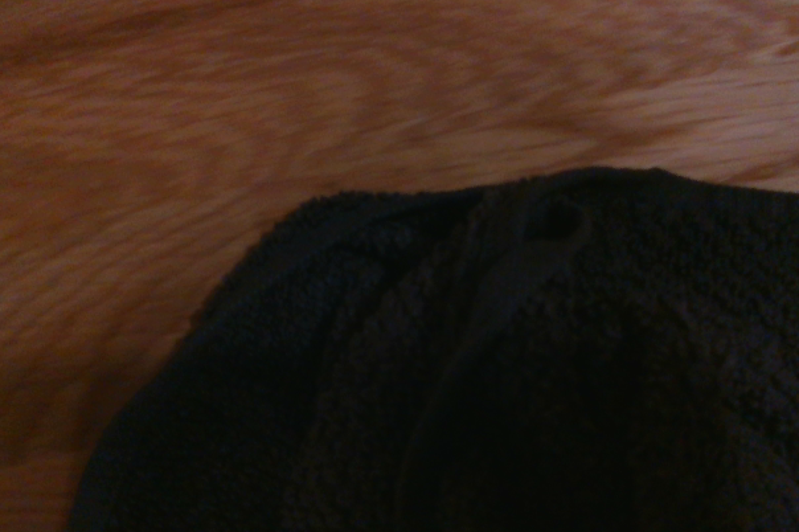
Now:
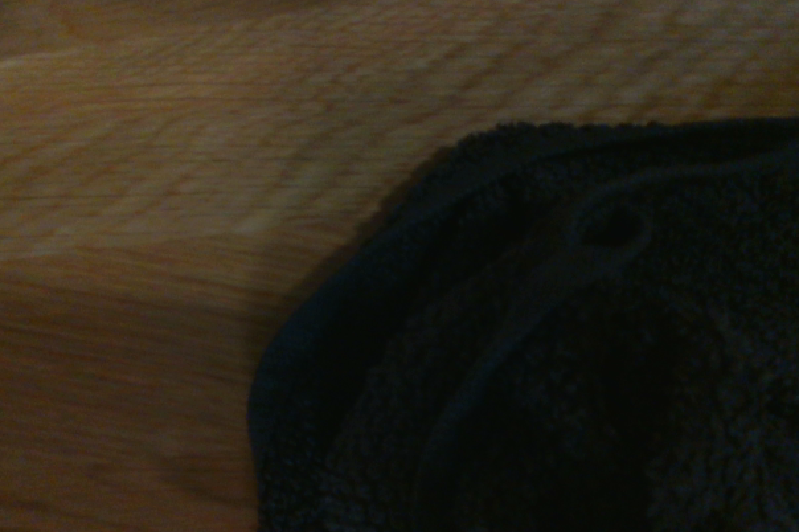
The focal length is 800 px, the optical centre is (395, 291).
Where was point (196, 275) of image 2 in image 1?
out of view
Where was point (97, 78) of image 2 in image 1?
out of view
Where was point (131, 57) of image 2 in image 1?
out of view
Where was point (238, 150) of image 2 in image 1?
out of view
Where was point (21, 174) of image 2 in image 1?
out of view
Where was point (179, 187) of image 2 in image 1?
out of view
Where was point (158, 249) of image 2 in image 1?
out of view
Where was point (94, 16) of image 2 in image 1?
out of view
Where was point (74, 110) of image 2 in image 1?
out of view
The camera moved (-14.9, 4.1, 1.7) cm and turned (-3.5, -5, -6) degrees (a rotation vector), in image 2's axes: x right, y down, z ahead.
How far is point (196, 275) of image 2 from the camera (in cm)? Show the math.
Same point in image 1: out of view, so can't triangulate
Depth: about 17.6 cm
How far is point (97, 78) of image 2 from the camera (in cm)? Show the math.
Same point in image 1: out of view, so can't triangulate
Depth: about 18.3 cm
